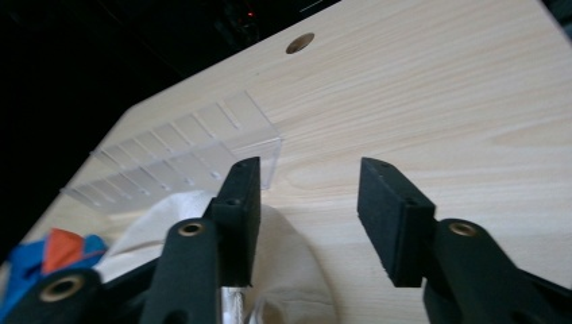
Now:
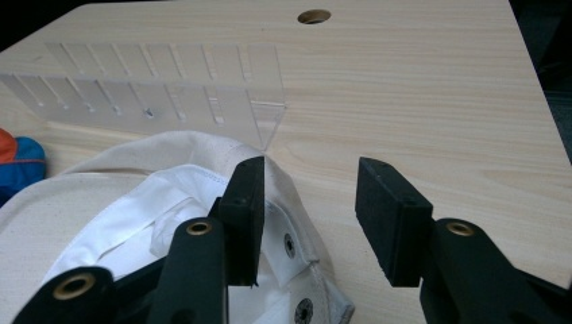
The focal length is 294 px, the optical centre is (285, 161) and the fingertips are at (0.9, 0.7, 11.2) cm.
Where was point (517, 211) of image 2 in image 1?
[543, 174]
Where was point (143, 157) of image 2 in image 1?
[149, 230]
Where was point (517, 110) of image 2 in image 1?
[523, 53]
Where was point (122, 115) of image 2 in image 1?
[150, 194]
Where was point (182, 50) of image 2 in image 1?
[180, 123]
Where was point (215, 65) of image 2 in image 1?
[209, 126]
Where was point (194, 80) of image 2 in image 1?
[199, 144]
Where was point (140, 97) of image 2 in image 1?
[154, 176]
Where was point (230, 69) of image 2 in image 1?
[222, 125]
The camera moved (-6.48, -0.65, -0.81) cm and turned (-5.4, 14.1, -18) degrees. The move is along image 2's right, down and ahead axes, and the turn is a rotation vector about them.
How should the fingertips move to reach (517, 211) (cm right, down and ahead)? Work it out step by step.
Same point in image 1: (543, 174)
Lens distortion: small
With the camera's turn undone = (543, 174) rotated by (5.4, -14.1, 18) degrees = (426, 203)
Parallax in x = 426 - 517 = -91 px
Pixels from centre = 426 - 285 = 141 px
Depth = (focal length * move right - pixels from centre * move ahead) / parallax = (294 * (-6.48) - 141 * (-0.81)) / (-91) = (-1905.12 - (-114.21)) / (-91) = -1790.91 / (-91) = 19.7 cm
Right of the camera ~ 15.7 cm
Down from the camera ~ 3.4 cm
From the fingertips = (right, down, depth) - fingertips = (15.7, 3.4, 19.7) - (0.9, 0.7, 11.2) = (14.8, 2.7, 8.5) cm
If I closed now, would that point be between the fingertips? no
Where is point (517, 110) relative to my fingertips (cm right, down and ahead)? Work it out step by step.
Same point in image 1: (523, 53)
Lens distortion: small
With the camera's turn undone = (523, 53) rotated by (5.4, -14.1, 18) degrees = (448, 100)
Parallax in x = 448 - 517 = -69 px
Pixels from centre = 448 - 285 = 163 px
Depth = (focal length * move right - pixels from centre * move ahead) / parallax = (294 * (-6.48) - 163 * (-0.81)) / (-69) = (-1905.12 - (-132.03)) / (-69) = -1773.09 / (-69) = 25.7 cm
Right of the camera ~ 20.5 cm
Down from the camera ~ -4.6 cm
From the fingertips = (right, down, depth) - fingertips = (20.5, -4.6, 25.7) - (0.9, 0.7, 11.2) = (19.6, -5.3, 14.5) cm
If I closed now, would that point be between the fingertips? no
